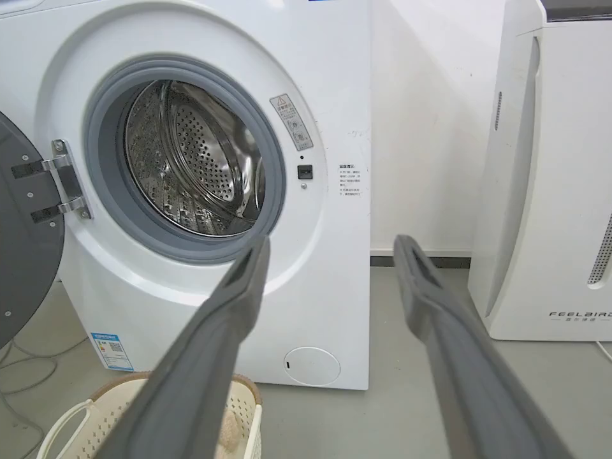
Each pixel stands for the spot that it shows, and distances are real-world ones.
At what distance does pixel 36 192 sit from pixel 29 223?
0.165 ft

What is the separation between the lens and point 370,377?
699mm

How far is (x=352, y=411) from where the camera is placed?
0.630 m

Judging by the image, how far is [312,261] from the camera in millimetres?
520

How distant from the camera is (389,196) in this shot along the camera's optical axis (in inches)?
38.29

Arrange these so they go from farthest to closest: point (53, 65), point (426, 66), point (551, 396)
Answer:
point (426, 66) → point (551, 396) → point (53, 65)

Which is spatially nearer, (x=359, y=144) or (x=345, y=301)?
(x=359, y=144)

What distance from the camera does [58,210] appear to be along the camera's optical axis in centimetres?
54.0

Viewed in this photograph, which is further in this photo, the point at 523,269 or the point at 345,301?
the point at 523,269

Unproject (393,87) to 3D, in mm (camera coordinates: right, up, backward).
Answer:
(241, 391, -843)

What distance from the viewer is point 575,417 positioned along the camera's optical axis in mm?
555

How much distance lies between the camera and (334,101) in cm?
40.7

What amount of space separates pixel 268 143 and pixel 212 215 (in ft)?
1.642

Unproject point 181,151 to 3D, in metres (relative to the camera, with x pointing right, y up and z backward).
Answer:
(-0.347, 0.220, -0.896)

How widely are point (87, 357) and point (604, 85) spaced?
49.80 inches

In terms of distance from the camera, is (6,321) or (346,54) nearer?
(346,54)

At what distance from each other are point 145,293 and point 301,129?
432mm

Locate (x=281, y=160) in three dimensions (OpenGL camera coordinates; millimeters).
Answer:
(-37, 106, -478)

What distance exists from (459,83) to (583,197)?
44.4 centimetres

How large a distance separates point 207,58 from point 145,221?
324 mm

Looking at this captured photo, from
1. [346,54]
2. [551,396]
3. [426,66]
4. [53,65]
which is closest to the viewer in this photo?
[346,54]

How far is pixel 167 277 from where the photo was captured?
61.3 cm

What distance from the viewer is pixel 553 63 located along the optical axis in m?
0.470
